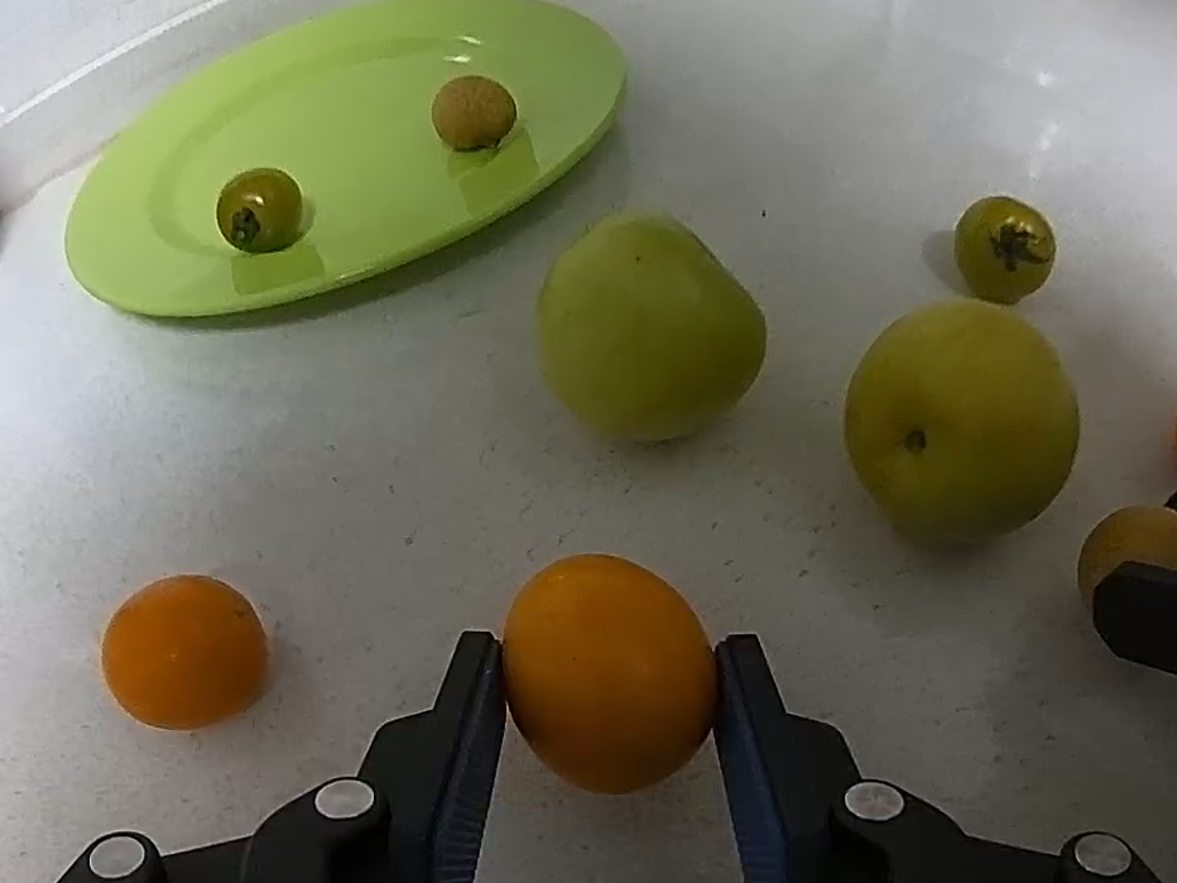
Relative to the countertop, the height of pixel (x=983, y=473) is 3.3 cm.
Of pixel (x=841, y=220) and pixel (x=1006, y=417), pixel (x=1006, y=417) is higher.
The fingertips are 1.8 cm off the countertop.
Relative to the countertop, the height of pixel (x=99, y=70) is 4.1 cm.
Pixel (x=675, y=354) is 3.4 cm above the countertop.
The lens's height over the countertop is 14.4 cm.
